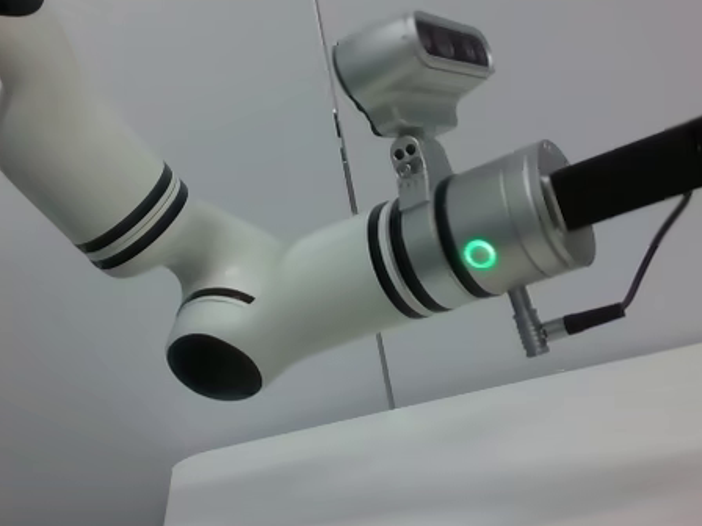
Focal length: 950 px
Please report the distance between the lens and the point at column 124, row 454.
Options: 128.5cm | 85.8cm | 192.3cm
85.8cm
Between the point at column 190, row 414 and the point at column 202, row 506, what's closest to the camera?
Options: the point at column 190, row 414 | the point at column 202, row 506
the point at column 202, row 506
At what distance from the camera does the point at column 685, row 387 appear?
Options: 137.2cm | 47.4cm | 80.6cm
80.6cm
Which of the two, the point at column 207, row 404 or the point at column 75, row 116, is further from the camera?
Options: the point at column 75, row 116 | the point at column 207, row 404
the point at column 207, row 404
Would the point at column 478, row 425 be more than 40cm from the camera in this shot?
Options: No | Yes
Yes
